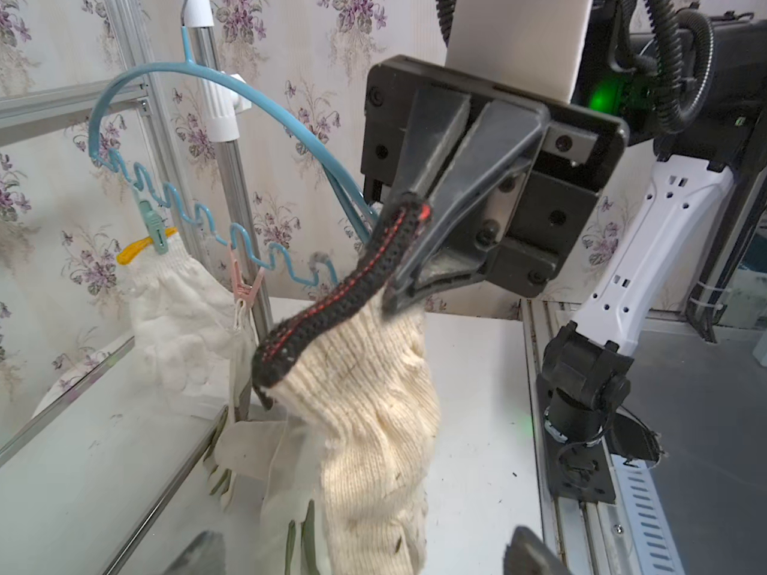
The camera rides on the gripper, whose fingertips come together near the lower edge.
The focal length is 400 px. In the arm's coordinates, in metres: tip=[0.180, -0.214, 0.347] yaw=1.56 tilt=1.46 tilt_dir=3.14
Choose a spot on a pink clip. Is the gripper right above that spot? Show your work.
Pink clip: pixel (242, 291)
Going straight down, the gripper lands: below the picture
Gap right in the picture ≈ -0.132 m
Gap up in the picture ≈ 0.315 m
Picture right, in the arm's axes = (cos(yaw), sin(yaw)) = (cos(1.56), sin(1.56)) = (0.011, 1.000)
Picture up, in the arm's axes = (-sin(yaw), cos(yaw)) = (-1.000, 0.011)
Move = gap right × picture right + gap up × picture up = -0.132 × (0.011, 1.000) + 0.315 × (-1.000, 0.011) = (-0.316, -0.129) m
Target = tip + move = (0.180, -0.214) + (-0.316, -0.129) = (-0.136, -0.343) m
Distance to move = √((-0.316)² + (-0.129)²) = 0.341 m
Lined up (within 0.02 m)? 0.341 ≥ 0.02, so no
